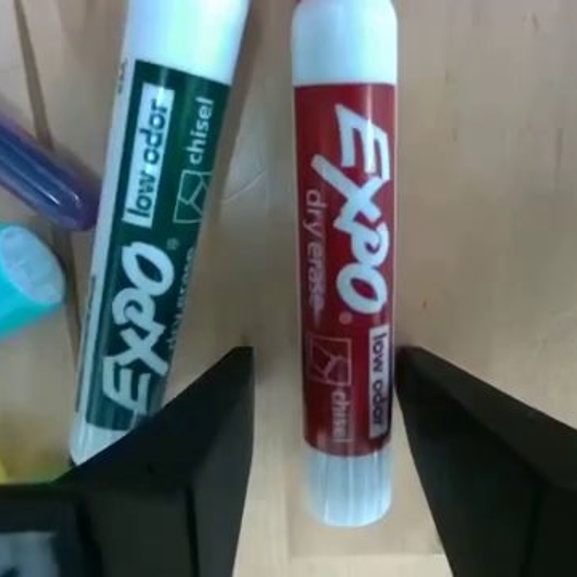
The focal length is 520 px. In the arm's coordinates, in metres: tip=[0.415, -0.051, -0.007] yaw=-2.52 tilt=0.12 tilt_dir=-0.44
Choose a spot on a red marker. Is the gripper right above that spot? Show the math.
Red marker: pixel (343, 273)
Spot straight below the gripper: (339, 374)
Error right in the image ≈ 0.000 m
Error up in the image ≈ 0.026 m
Image right, in the arm's axes = (cos(yaw), sin(yaw)) = (cos(-2.52), sin(-2.52)) = (-0.813, -0.582)
Image up, in the arm's axes = (-sin(yaw), cos(yaw)) = (0.582, -0.813)
Move = error right · image right + error up · image up = 0.000 · (-0.813, -0.582) + 0.026 · (0.582, -0.813) = (0.015, -0.021) m
New position = tip + move = (0.415, -0.051) + (0.015, -0.021) = (0.430, -0.072) m
Distance to move = √(0.015² + (-0.021)²) = 0.026 m
Lined up (within 0.02 m)? 0.026 ≥ 0.02, so no
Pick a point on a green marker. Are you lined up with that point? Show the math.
Green marker: pixel (156, 273)
Spot straight below the gripper: (339, 374)
Error right in the image ≈ -0.033 m
Error up in the image ≈ 0.025 m
Image right, in the arm's axes = (cos(yaw), sin(yaw)) = (cos(-2.52), sin(-2.52)) = (-0.813, -0.582)
Image up, in the arm's axes = (-sin(yaw), cos(yaw)) = (0.582, -0.813)
Move = error right · image right + error up · image up = -0.033 · (-0.813, -0.582) + 0.025 · (0.582, -0.813) = (0.041, -0.001) m
New position = tip + move = (0.415, -0.051) + (0.041, -0.001) = (0.456, -0.052) m
Distance to move = √(0.041² + (-0.001)²) = 0.041 m
Lined up (within 0.02 m)? 0.041 ≥ 0.02, so no
